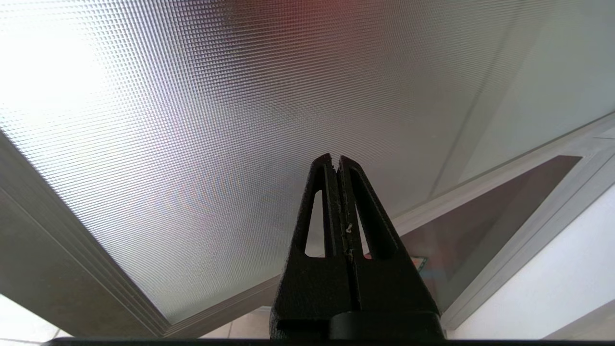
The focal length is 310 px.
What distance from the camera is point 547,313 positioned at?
584mm

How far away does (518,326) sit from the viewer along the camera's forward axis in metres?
0.67

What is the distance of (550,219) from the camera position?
51.3 centimetres

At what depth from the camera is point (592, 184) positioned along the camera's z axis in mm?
445

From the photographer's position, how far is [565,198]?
47.5cm

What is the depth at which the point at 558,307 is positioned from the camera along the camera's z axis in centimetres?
56.0

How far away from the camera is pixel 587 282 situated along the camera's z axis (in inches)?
19.75

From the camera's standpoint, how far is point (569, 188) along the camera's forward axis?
458mm

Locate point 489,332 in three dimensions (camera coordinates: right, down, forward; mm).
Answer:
(460, 411, 778)

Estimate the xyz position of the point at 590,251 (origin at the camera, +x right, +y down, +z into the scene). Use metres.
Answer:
(0.454, 0.130, 0.494)

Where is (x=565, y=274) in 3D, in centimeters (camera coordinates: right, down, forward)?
(45.6, 18.5, 54.3)

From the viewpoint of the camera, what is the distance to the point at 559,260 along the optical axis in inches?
21.76
